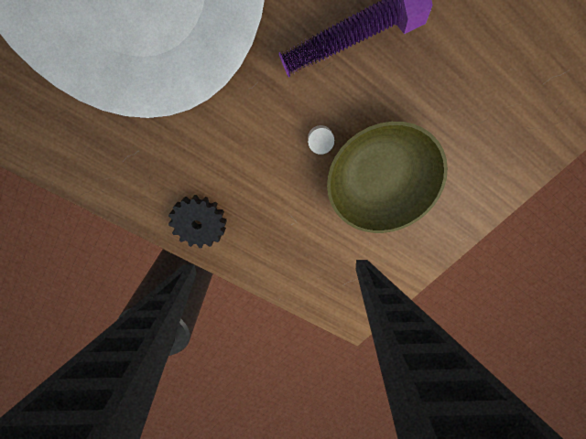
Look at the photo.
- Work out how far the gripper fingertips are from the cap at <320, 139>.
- 180 millimetres
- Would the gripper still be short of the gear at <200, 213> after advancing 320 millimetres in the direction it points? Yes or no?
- no
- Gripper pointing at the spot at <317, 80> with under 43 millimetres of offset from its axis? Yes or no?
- no
